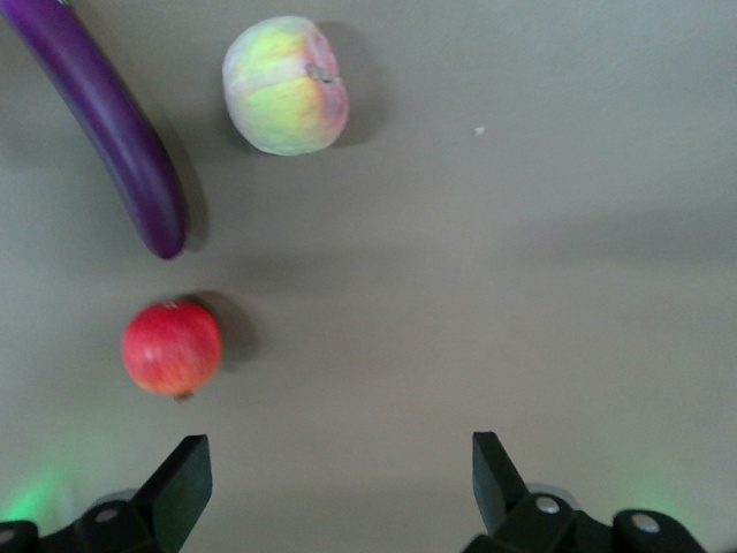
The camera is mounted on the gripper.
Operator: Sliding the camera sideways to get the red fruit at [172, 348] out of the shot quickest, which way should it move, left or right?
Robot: right
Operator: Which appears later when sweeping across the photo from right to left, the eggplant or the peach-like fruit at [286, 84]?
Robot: the eggplant
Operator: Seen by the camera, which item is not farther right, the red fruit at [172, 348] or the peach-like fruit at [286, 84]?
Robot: the red fruit
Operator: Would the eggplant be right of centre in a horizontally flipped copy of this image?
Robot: yes
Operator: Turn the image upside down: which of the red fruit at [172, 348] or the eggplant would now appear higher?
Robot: the red fruit
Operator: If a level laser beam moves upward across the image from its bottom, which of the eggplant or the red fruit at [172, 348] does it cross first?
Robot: the red fruit
